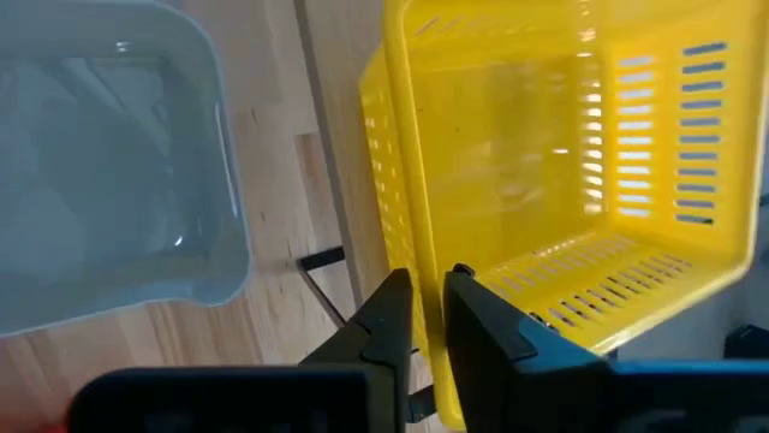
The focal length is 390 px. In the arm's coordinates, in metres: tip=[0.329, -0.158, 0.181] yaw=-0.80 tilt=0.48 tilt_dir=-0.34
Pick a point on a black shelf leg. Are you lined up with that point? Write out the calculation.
Black shelf leg: at (320, 260)
Going straight down, the gripper lands at: (368, 249)
Offset right in the image ~ 0.019 m (as if seen from straight overhead; perspective puts the point's pixel left of the landing spot)
Offset up in the image ~ -0.044 m
Image right, in the arm's axes = (cos(yaw), sin(yaw)) = (cos(-0.80), sin(-0.80)) = (0.697, -0.717)
Image up, in the arm's axes = (-sin(yaw), cos(yaw)) = (0.717, 0.697)
Move = offset right * image right + offset up * image up = 0.019 * (0.697, -0.717) + (-0.044) * (0.717, 0.697) = (-0.018, -0.044) m
Goal = tip + move = (0.329, -0.158) + (-0.018, -0.044) = (0.311, -0.202) m
Length of the move = sqrt((-0.018)**2 + (-0.044)**2) = 0.048 m
Lined up (within 0.02 m)? 0.048 >= 0.02, so no
